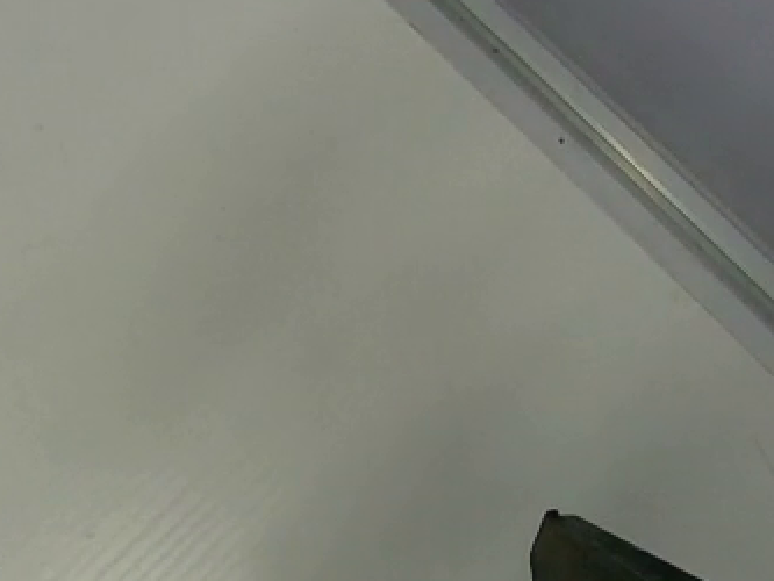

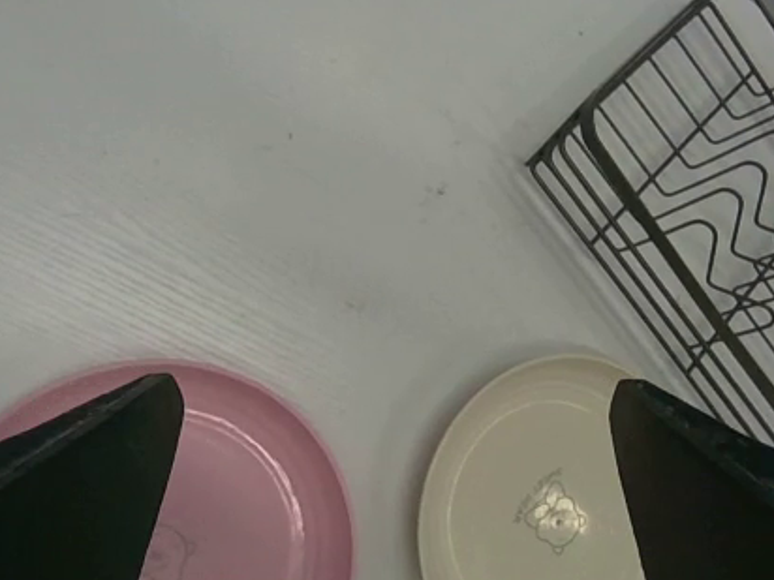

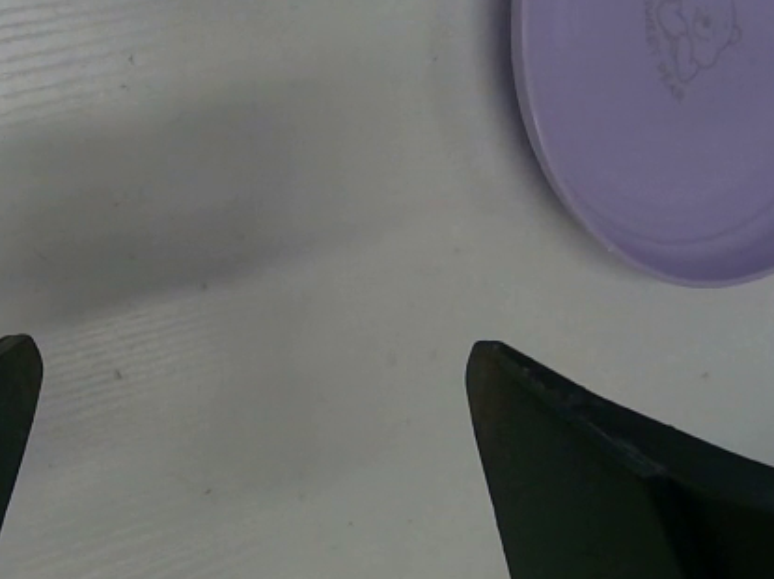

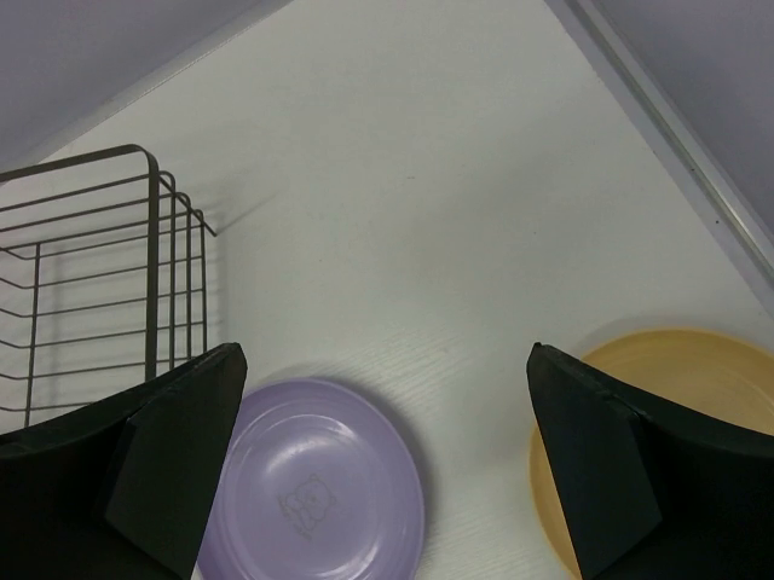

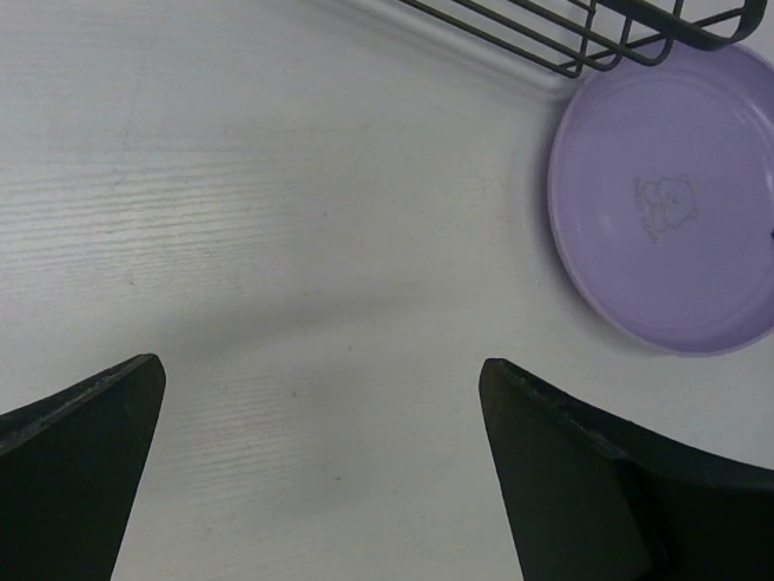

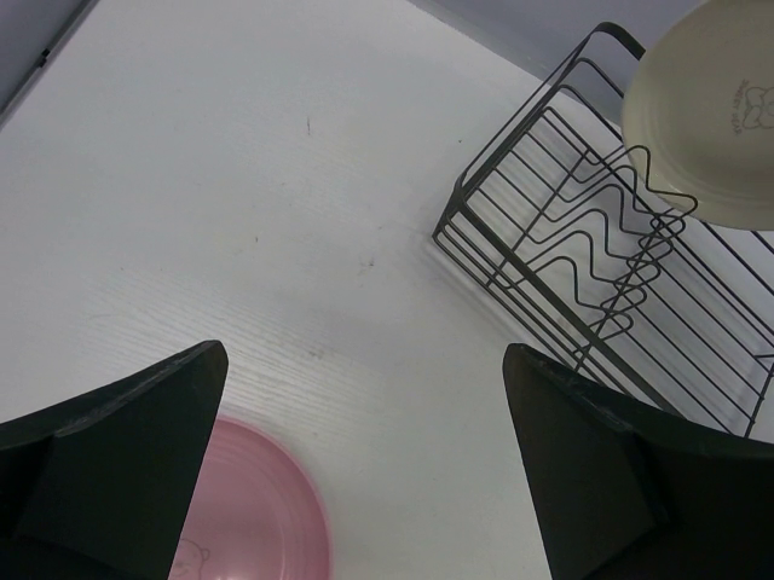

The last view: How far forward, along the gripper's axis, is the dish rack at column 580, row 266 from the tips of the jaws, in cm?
Approximately 23.0 cm.
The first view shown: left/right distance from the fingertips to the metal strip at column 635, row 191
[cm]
Right: 14.4 cm.
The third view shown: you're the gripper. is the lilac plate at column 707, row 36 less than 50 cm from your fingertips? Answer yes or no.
Yes.
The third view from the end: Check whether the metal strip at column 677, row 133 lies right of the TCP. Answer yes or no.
Yes.
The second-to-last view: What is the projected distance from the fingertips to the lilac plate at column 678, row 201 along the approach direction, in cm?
Approximately 20.0 cm.
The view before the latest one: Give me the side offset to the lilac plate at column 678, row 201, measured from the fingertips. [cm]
Right: 23.0 cm.
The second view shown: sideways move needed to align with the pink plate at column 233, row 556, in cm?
Left: 9.2 cm.
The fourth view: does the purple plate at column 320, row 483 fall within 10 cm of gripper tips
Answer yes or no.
No.
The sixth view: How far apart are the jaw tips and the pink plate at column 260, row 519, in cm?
Approximately 23.3 cm.
